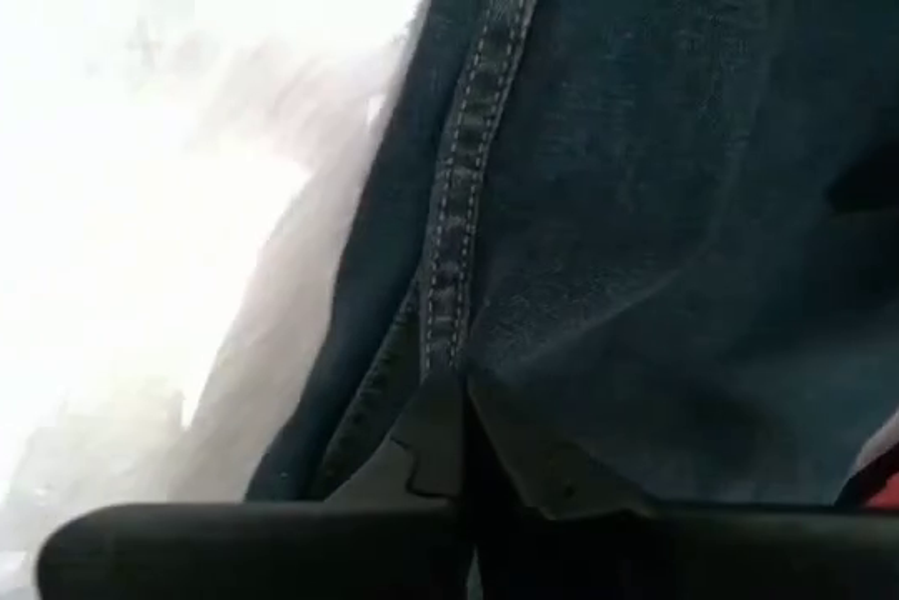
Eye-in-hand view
up/down move to align with the denim at 630,247 (tool frame): 16 millimetres up.
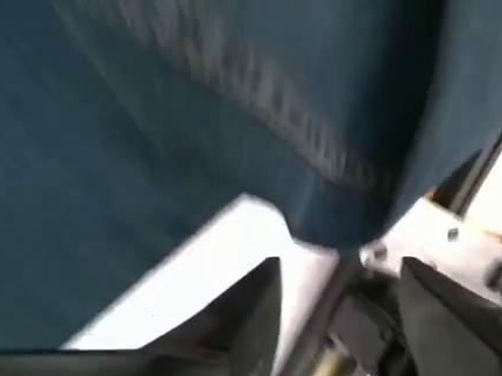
up/down move to align with the denim at 128,110 (tool frame): 39 millimetres up.
